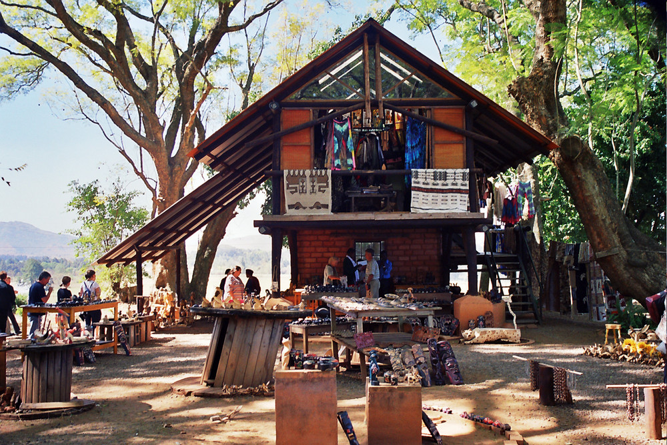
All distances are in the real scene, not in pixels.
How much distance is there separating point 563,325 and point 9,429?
14.1 metres

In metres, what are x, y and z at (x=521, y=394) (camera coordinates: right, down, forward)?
(2.44, 2.23, 7.80)

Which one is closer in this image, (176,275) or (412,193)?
(412,193)

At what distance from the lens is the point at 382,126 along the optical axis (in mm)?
15242

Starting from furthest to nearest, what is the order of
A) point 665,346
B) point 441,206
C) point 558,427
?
point 441,206 → point 558,427 → point 665,346

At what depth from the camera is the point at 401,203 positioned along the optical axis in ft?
51.8

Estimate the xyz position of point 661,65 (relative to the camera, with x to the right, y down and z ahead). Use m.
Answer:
(8.07, -3.86, 14.80)

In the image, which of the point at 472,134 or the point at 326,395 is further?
the point at 472,134

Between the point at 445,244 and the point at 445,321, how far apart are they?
4523mm

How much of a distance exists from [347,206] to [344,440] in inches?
398

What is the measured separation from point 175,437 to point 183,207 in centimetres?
1040

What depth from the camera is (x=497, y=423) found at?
19.9ft

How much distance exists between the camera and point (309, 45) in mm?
27391

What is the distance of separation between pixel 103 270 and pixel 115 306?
13.8m

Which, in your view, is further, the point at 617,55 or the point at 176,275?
the point at 176,275

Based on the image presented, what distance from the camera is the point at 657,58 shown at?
47.2 ft

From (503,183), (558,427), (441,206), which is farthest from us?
(503,183)

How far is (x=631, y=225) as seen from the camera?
14.5m

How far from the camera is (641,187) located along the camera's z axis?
21141 millimetres

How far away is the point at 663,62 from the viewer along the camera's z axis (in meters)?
14.6

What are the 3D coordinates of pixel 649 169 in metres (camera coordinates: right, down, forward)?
(10.97, -1.83, 20.88)

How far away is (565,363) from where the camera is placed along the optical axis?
10.1 metres

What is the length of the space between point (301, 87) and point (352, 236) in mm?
5500
